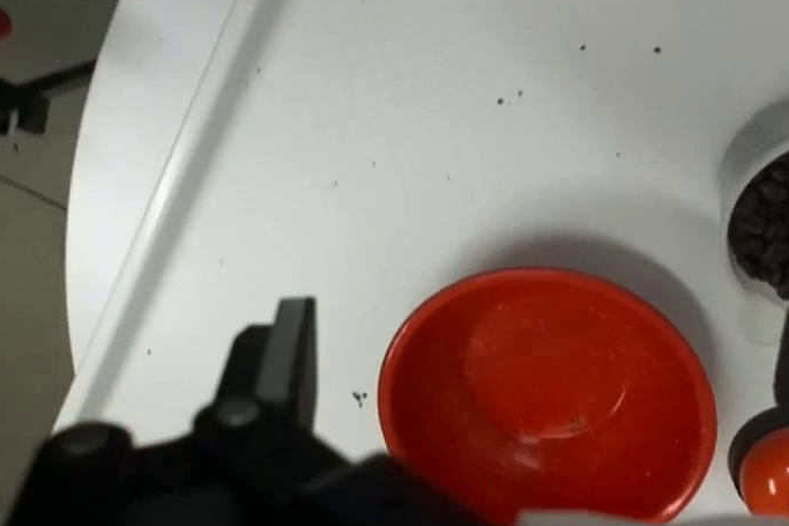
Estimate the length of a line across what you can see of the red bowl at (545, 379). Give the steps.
Physical size ≈ 16.6 cm
Edge pixels: (377, 402), (712, 390)
Size in pixels = √((712 - 377)² + (402 - 390)²) = 335 px
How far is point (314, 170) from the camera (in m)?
0.463
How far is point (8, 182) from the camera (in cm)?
139.2
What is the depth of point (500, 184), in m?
0.442
